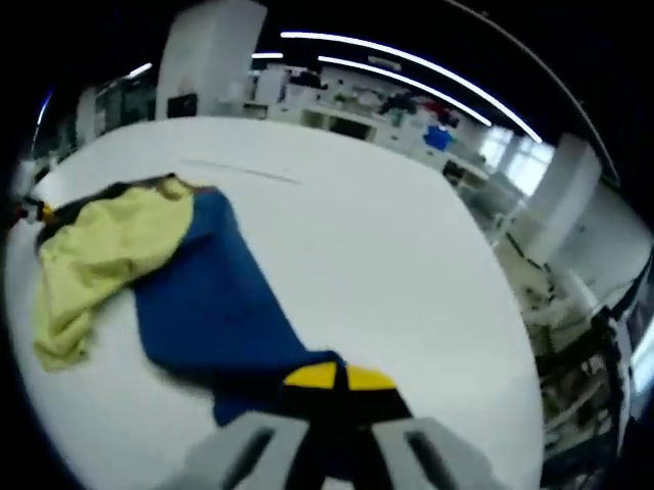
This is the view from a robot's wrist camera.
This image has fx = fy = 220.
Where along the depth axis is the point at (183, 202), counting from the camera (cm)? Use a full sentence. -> In this image, the depth of the point at (183, 202) is roughly 23.2cm.
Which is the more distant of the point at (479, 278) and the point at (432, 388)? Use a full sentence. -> Of the pair the point at (479, 278) and the point at (432, 388), the one farther out is the point at (479, 278).
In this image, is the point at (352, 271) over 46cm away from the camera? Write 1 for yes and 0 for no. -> 0
